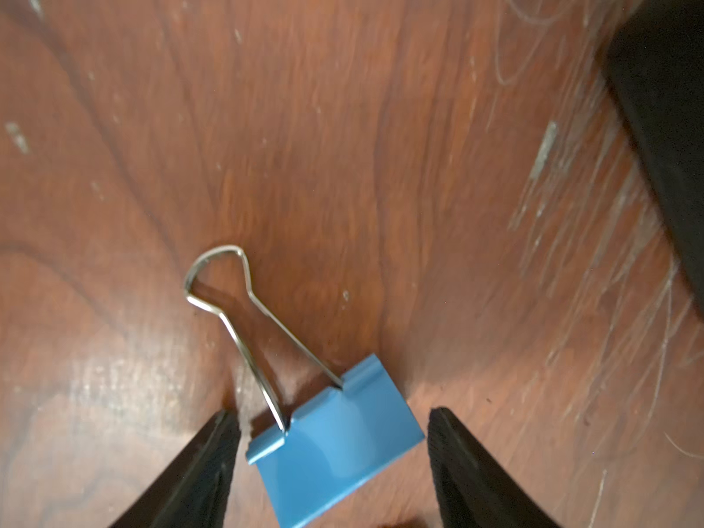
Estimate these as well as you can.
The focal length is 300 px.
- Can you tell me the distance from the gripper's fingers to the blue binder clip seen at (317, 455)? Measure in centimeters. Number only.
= 1.0
